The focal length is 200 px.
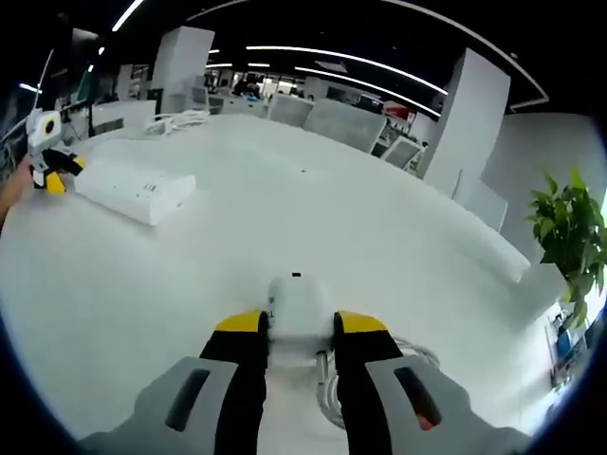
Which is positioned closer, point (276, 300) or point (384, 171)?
point (276, 300)

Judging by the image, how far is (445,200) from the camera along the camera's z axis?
0.658 m

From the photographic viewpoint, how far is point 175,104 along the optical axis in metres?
3.057

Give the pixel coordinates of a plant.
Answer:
[566,227]

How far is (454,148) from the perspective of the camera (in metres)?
1.713

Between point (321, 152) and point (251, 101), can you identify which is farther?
point (251, 101)

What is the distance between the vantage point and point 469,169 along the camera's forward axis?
1705mm

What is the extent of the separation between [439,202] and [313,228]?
593 millimetres

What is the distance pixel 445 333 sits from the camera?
0.158m

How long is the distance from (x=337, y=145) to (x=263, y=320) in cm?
80.6

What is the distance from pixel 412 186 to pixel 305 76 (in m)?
5.074

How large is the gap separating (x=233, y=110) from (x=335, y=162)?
2.713 meters

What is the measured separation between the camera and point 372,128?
0.887 metres

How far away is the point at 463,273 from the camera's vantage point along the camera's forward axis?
0.272 metres

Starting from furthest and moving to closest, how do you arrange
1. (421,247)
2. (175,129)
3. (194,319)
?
(175,129), (421,247), (194,319)

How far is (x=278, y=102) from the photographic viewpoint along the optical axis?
5.031ft

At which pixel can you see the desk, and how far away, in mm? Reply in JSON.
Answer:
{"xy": [191, 284], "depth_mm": 138}

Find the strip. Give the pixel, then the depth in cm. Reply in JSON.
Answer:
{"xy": [135, 191], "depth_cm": 15.8}

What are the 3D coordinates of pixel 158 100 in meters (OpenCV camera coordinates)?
(-3.130, -2.741, 2.880)

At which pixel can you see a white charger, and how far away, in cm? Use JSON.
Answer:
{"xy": [300, 313], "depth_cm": 10.4}

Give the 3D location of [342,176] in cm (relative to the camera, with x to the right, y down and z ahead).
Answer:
(9.2, -11.3, 44.3)
